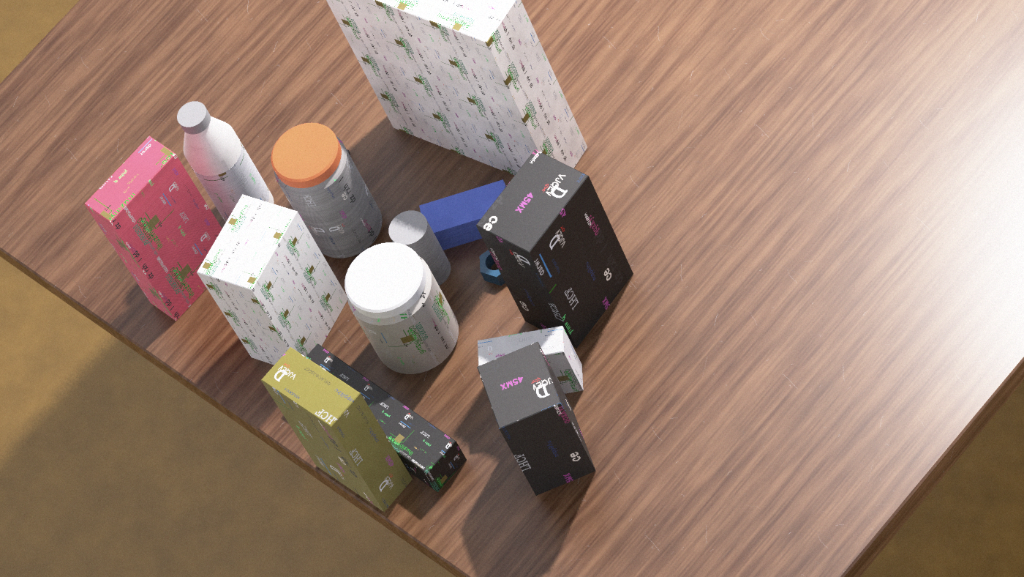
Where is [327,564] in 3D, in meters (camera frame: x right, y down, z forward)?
(-0.226, 0.337, 4.516)

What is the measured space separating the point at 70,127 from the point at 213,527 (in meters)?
0.894

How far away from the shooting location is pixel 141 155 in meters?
3.543

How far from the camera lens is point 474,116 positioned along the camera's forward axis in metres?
3.574

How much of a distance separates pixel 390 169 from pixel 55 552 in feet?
3.730

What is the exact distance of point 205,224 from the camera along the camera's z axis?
362.1 centimetres

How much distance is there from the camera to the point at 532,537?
342.4cm

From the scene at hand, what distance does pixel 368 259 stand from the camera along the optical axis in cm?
349.2

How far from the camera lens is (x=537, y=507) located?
11.287 feet

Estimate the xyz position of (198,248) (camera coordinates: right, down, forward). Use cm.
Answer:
(-30.9, -3.9, 363.2)

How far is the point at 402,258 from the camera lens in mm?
3482

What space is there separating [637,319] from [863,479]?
0.960 ft

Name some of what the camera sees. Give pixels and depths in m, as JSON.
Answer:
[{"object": "jar", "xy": [326, 190], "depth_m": 3.546}]

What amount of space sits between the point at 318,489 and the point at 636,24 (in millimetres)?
1077

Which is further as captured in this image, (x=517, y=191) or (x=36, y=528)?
(x=36, y=528)

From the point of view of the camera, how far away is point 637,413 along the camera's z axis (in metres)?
3.464

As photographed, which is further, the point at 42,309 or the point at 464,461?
the point at 42,309
